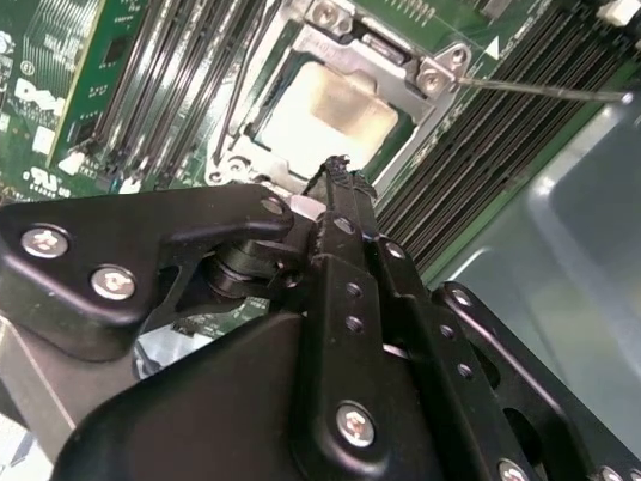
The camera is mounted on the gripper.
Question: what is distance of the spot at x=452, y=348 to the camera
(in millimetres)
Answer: Close to 91 mm.

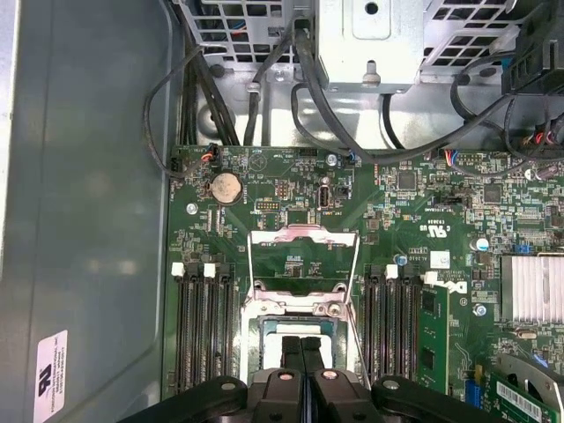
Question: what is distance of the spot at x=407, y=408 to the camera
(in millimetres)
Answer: Close to 97 mm.

